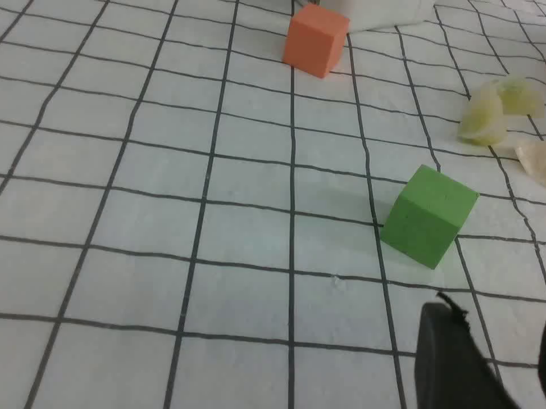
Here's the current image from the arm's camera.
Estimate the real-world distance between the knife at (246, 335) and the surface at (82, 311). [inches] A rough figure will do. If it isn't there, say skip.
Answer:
skip
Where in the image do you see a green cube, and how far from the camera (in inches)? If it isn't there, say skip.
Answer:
(428, 215), 10 inches
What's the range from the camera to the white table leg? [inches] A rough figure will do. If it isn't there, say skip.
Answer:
skip
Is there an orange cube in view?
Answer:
yes
